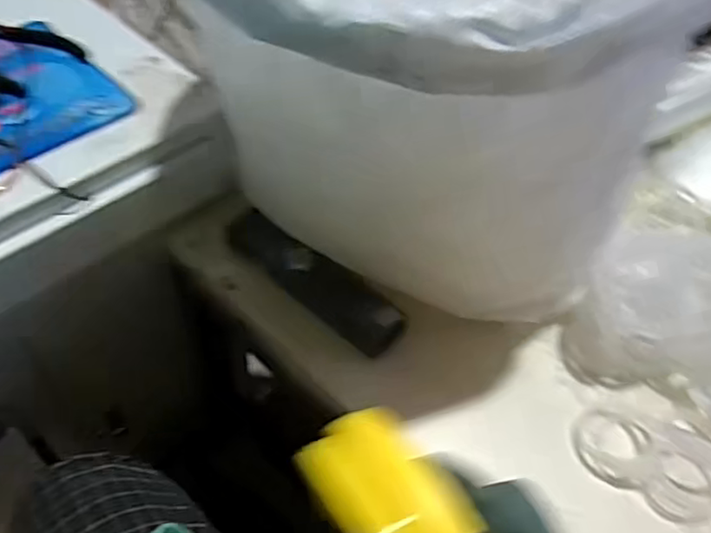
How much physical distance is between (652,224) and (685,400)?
18.6 cm

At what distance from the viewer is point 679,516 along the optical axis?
1.699 ft

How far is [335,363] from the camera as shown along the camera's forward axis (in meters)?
0.566

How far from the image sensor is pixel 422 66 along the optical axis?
335 mm

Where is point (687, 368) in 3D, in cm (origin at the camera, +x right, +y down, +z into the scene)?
(29.9, 9.3, 58.3)

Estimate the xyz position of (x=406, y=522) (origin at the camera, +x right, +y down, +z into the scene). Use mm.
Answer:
(21, 106, 258)

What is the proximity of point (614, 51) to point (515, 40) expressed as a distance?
2.66 inches

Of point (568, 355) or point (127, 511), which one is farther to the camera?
point (568, 355)

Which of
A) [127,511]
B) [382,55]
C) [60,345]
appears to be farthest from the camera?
[60,345]

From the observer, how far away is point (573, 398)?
57.1 cm

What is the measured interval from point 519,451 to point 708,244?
24.6cm

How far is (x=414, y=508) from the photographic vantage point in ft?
0.857

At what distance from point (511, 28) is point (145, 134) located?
365 mm

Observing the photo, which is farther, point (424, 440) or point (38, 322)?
point (424, 440)

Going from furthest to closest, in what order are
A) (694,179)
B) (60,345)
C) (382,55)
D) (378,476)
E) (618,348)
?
(694,179) > (60,345) > (618,348) > (382,55) > (378,476)

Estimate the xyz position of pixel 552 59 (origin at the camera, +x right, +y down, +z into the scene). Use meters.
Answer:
(0.099, -0.104, 0.326)

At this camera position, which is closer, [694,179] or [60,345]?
[60,345]

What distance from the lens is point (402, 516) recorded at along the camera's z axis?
260 mm

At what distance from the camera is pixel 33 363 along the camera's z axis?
60.0cm

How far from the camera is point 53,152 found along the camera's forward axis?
1.735 ft

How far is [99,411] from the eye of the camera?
29.98 inches

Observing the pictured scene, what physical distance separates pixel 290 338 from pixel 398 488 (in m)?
0.321

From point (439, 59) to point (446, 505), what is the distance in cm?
21.7
